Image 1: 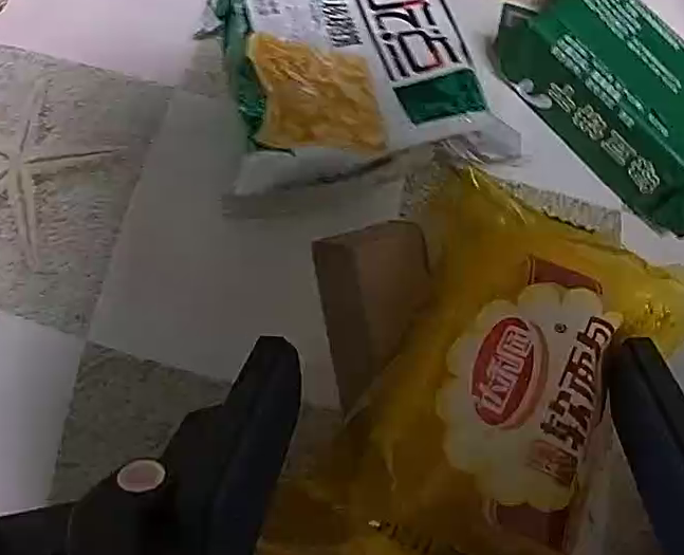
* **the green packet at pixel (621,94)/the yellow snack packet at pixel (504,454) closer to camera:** yellow snack packet
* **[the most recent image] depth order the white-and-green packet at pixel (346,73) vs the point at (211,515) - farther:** white-and-green packet at pixel (346,73)
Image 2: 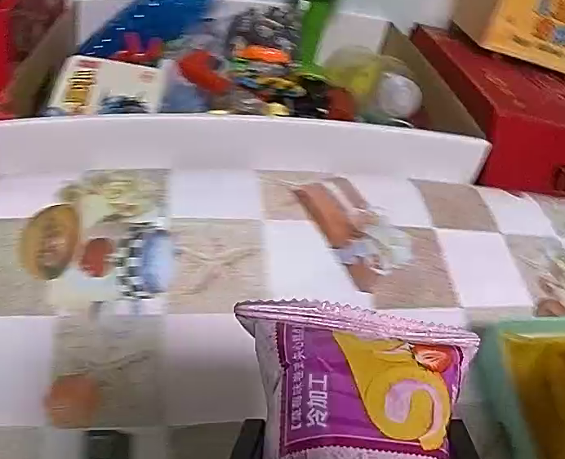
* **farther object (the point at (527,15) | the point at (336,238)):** point at (527,15)
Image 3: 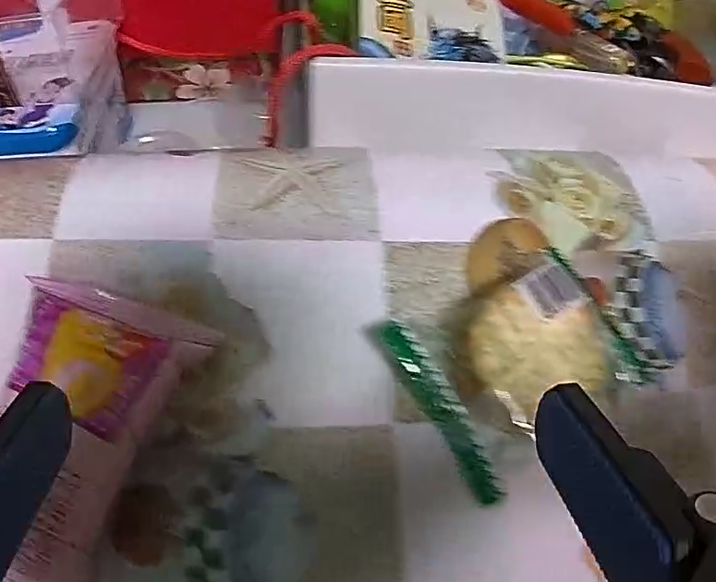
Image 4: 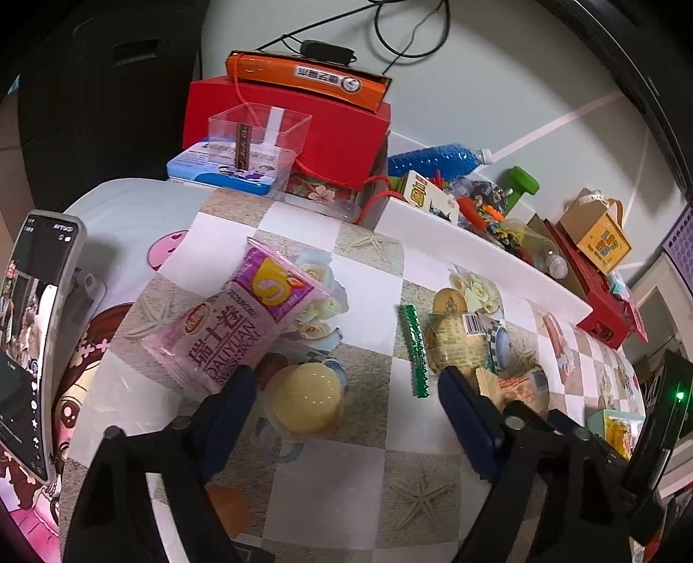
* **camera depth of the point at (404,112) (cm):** 42.0
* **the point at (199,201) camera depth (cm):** 22.1
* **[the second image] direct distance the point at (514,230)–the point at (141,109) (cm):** 33.3
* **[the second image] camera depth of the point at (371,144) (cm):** 38.4
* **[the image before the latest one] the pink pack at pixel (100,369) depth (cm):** 14.4
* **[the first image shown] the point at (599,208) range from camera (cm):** 16.3
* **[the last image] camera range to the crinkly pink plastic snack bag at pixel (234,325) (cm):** 12.2
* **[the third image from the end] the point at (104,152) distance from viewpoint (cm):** 34.9
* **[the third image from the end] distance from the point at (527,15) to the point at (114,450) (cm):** 61.5
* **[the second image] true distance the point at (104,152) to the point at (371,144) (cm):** 20.1
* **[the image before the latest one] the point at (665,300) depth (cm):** 21.2
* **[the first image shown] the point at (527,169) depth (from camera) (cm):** 16.4
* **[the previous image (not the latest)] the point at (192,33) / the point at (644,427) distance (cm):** 32.5
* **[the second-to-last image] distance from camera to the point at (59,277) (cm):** 18.4
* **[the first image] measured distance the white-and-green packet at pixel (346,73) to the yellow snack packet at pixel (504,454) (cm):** 8.2
